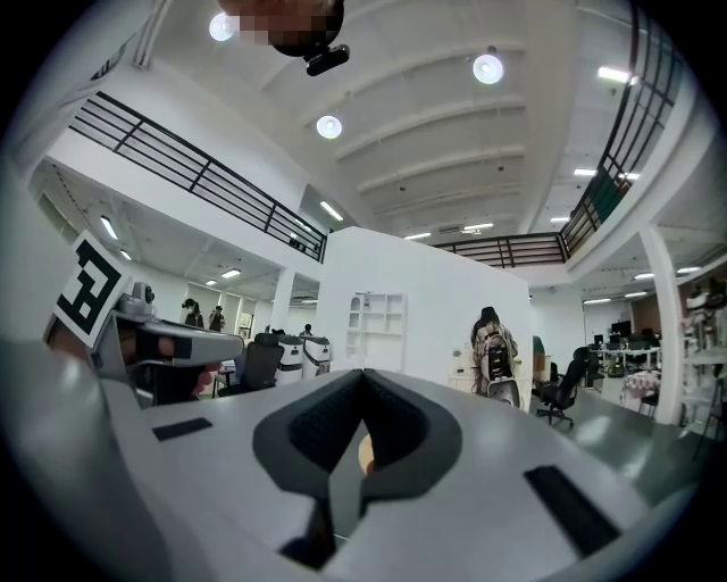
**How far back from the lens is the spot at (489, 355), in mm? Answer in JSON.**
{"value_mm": 1483}

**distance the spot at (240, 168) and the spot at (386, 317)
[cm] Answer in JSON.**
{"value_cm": 410.1}

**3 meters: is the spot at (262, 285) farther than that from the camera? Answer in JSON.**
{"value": true}

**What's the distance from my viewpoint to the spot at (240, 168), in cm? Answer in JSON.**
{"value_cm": 261.8}

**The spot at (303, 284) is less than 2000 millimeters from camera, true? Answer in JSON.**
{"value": false}

